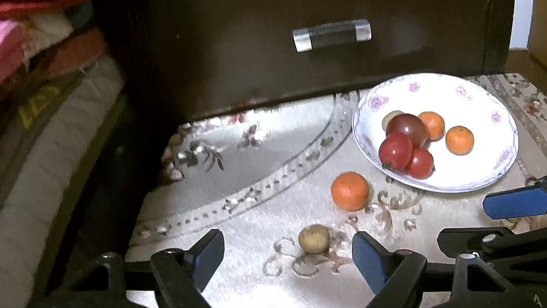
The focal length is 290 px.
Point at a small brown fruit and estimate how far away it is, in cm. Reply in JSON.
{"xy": [313, 238], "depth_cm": 22.5}
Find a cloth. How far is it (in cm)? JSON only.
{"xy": [215, 171], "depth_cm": 33.3}
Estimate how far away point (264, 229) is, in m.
0.27
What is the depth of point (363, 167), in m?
0.29
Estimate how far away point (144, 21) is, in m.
0.29
